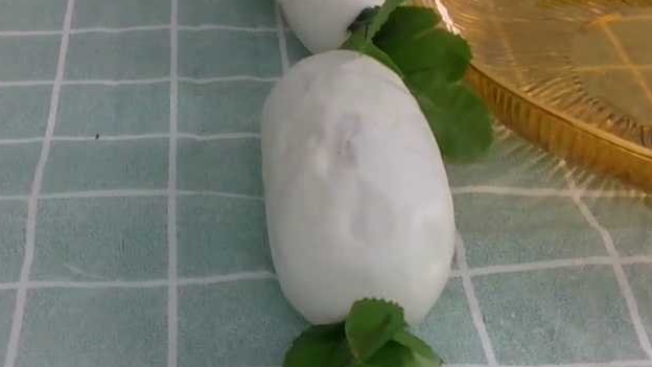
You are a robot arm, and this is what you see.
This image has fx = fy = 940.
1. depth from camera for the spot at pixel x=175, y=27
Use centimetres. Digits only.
41.4
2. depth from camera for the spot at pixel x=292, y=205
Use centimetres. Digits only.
26.9
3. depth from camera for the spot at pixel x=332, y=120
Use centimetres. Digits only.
28.4
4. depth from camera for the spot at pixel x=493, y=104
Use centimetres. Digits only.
33.5
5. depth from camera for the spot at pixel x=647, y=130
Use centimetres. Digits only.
37.3
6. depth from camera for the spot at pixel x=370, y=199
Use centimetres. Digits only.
26.0
